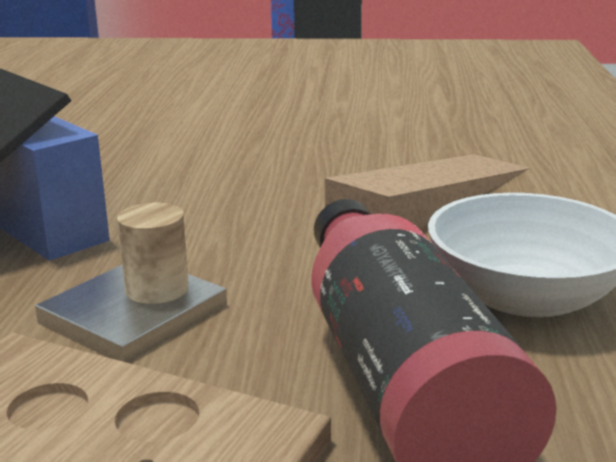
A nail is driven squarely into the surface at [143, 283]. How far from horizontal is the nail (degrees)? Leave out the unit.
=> 0
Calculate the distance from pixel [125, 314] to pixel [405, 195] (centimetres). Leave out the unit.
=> 16.8
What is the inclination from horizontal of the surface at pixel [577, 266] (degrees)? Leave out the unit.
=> 42
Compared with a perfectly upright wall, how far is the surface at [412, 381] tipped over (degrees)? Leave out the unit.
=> 41
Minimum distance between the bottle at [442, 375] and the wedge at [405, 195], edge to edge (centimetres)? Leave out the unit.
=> 3.5
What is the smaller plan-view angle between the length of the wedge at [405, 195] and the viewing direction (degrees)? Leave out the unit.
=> 41
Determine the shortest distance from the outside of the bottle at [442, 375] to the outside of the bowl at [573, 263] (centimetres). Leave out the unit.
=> 0.7
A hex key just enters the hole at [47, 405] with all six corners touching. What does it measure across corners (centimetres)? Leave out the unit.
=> 2.9
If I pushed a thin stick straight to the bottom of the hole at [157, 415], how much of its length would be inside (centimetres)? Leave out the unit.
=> 0.5
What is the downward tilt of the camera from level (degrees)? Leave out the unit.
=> 24
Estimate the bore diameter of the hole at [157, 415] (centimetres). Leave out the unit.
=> 3.1
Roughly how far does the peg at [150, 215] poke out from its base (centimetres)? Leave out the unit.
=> 3.8
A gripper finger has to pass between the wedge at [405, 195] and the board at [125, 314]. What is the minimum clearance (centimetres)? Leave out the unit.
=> 10.1
